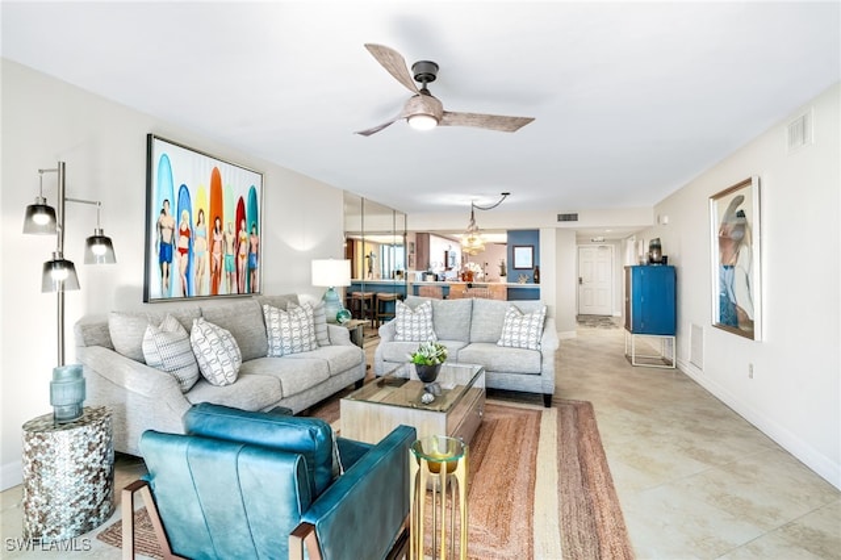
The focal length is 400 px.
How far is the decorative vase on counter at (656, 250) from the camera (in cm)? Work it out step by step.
Edges: (655, 237), (655, 264)
True size ≈ 36.9 cm
Apparent size = 264 − 237 = 27 px
Distance from the camera = focal length × true size ÷ apparent size = 400 × 36.9 ÷ 27 = 546.7 cm
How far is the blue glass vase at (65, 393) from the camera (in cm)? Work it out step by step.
Edges: (66, 364), (69, 422)
True size ≈ 28.0 cm
Apparent size = √((69 − 66)² + (422 − 364)²) = 58 px
Distance from the camera = focal length × true size ÷ apparent size = 400 × 28.0 ÷ 58 = 193.1 cm
